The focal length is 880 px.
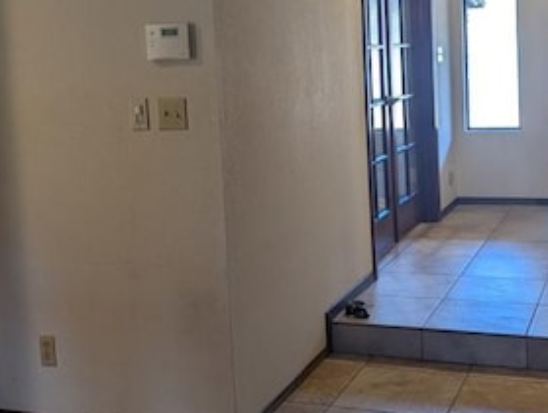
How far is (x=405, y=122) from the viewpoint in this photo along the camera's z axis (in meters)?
5.48

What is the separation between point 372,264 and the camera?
451 cm

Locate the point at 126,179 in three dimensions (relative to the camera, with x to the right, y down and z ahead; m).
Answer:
(-0.51, -0.09, 3.03)

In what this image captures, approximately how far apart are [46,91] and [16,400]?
45.8 inches

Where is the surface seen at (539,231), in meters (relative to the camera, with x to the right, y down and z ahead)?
(1.67, 0.15, 5.54)

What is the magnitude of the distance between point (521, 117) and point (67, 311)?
4.17 meters

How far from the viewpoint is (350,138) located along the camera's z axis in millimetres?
4216

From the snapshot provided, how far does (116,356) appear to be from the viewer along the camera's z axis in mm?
3170

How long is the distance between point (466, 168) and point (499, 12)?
117 centimetres

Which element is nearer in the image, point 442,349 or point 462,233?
point 442,349

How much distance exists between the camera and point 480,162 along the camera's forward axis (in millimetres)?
6523

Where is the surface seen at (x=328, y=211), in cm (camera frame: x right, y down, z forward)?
(24, 2, 390)

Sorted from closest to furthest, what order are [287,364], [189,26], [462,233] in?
[189,26]
[287,364]
[462,233]

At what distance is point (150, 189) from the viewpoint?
119 inches

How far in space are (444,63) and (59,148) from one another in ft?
12.3

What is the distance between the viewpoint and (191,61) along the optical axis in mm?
2866

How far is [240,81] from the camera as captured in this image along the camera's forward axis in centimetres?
302

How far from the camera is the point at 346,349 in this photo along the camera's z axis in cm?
386

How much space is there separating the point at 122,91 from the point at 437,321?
1.71m

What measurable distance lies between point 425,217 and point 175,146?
325 cm

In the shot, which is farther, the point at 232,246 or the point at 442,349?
the point at 442,349

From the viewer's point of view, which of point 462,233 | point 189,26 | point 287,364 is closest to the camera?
point 189,26
